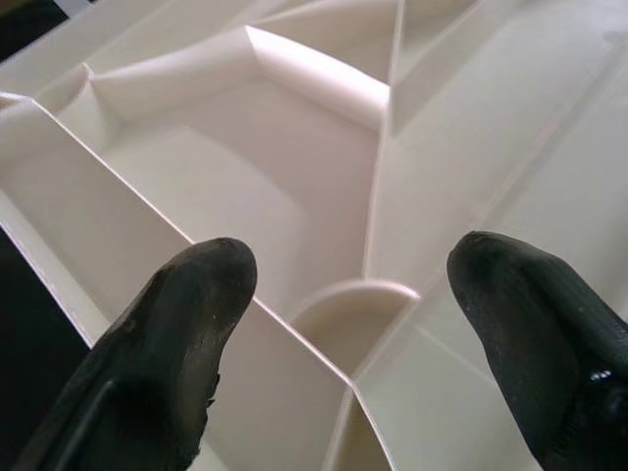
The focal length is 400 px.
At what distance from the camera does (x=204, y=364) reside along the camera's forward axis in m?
0.07

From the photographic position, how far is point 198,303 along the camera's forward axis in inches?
2.81

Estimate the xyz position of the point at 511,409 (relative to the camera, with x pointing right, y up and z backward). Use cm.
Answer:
(3.6, -3.2, -7.4)

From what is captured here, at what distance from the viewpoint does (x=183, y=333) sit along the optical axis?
6.4 centimetres

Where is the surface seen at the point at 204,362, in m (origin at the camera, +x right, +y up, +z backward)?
(-0.021, -0.024, -0.074)

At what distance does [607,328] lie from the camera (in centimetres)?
6.0

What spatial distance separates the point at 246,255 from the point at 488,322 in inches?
2.29

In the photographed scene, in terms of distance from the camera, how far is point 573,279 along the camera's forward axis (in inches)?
2.63

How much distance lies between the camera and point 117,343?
6.0 cm

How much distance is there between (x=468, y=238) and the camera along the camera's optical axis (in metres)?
0.09

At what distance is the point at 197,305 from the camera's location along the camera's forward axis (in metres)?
0.07

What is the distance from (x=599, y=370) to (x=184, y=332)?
6.2 cm

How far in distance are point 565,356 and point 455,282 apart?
0.04 meters

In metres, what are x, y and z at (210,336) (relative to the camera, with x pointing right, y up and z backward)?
(-0.021, -0.019, -0.077)

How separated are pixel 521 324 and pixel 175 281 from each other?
65mm

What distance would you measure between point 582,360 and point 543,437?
0.02m

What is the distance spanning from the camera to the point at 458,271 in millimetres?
94
